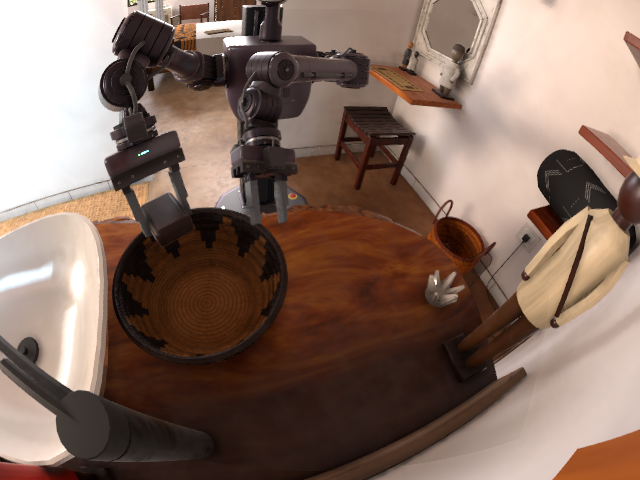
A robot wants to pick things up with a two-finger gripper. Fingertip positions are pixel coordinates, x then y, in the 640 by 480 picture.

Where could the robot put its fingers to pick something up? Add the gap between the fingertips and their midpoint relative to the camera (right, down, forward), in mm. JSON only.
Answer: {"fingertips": [[426, 277], [452, 307]], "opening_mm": 90, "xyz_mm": [260, 114, 596]}

